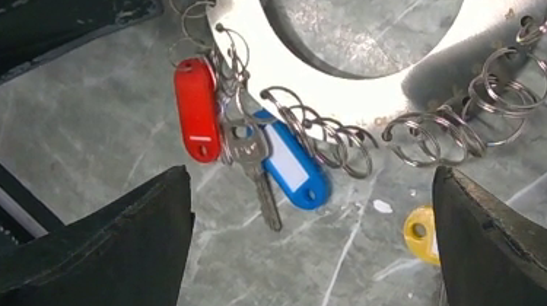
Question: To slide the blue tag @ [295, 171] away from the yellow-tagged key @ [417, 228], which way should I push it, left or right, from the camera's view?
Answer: left

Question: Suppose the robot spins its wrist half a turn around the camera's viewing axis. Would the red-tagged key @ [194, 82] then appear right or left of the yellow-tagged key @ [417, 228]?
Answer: right

